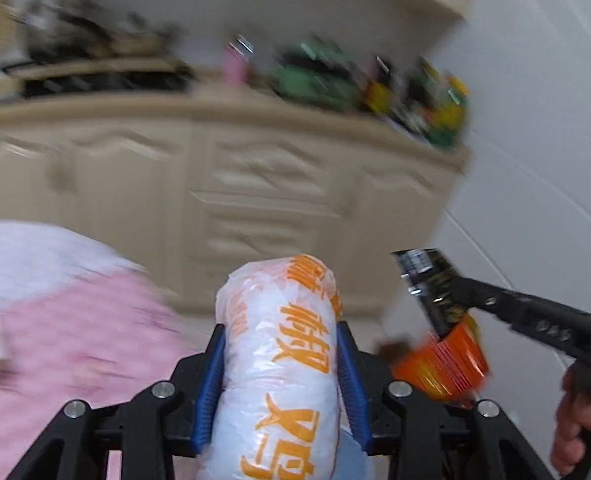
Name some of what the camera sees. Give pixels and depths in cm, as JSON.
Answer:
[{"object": "round bench", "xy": [44, 319], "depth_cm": 20.1}, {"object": "cream cabinet", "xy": [227, 181], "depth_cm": 78.7}, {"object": "puffy white plastic bag", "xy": [277, 399], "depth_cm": 7.7}]

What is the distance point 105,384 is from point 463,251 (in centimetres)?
99.1

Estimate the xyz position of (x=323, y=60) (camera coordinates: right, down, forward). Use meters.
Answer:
(0.082, -0.500, 0.739)

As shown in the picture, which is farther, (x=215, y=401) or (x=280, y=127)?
(x=280, y=127)

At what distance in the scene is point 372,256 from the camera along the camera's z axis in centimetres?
105.4

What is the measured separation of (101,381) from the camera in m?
0.180

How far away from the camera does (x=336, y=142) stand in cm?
77.5

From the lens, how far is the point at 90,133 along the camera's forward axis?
2.014ft

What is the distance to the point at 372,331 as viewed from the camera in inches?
49.52

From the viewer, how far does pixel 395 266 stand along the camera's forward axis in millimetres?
1110

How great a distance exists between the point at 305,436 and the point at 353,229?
35.95 inches

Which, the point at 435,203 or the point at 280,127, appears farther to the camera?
the point at 435,203

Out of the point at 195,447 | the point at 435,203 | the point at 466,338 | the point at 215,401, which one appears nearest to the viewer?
the point at 195,447

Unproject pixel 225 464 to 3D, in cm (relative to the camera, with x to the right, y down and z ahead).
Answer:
(-1.8, 5.8, 6.1)

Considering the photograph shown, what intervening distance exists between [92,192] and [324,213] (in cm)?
68.0

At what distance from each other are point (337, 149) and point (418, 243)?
502mm

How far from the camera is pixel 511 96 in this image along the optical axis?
665 millimetres

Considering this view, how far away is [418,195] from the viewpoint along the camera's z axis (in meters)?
0.929
